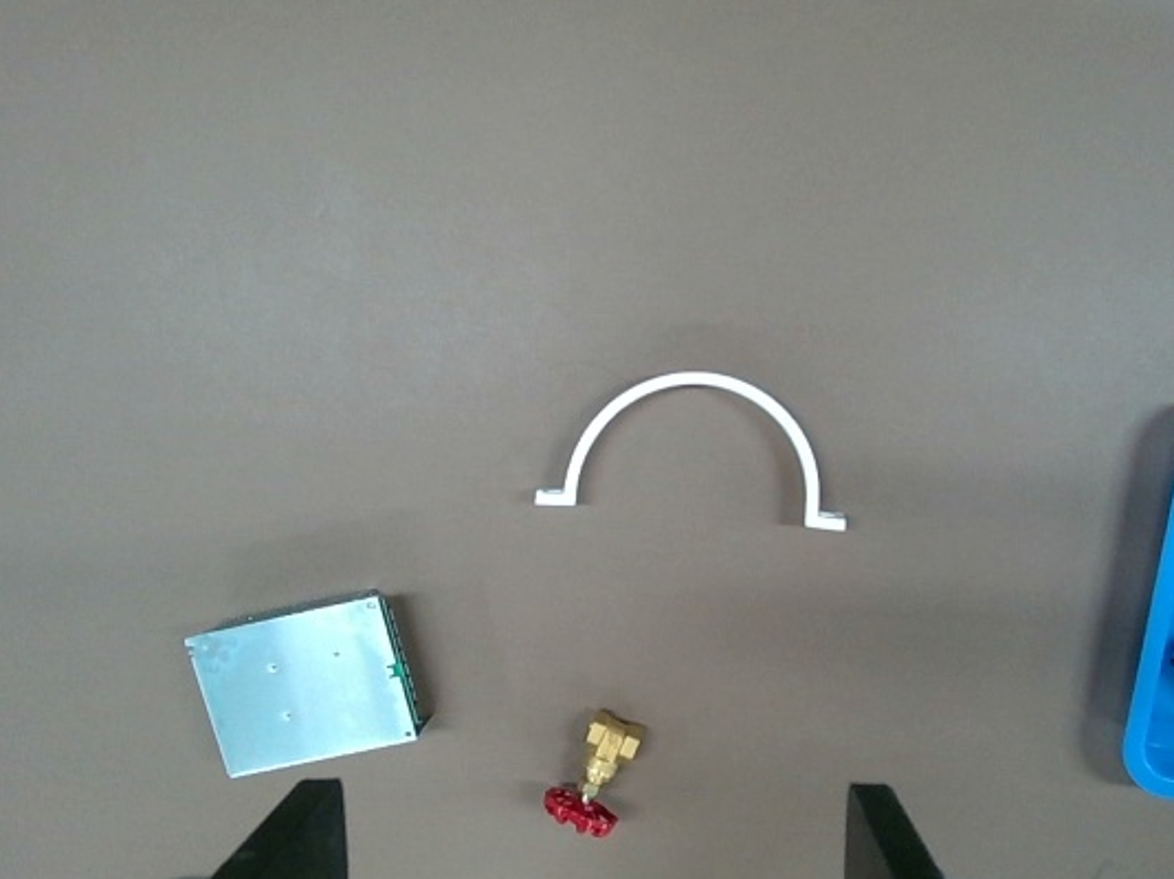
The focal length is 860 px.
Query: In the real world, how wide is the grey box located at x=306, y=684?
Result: ~0.133 metres.
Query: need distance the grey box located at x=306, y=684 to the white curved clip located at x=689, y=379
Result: ~0.313 metres.
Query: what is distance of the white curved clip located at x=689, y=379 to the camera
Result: ~0.532 metres.
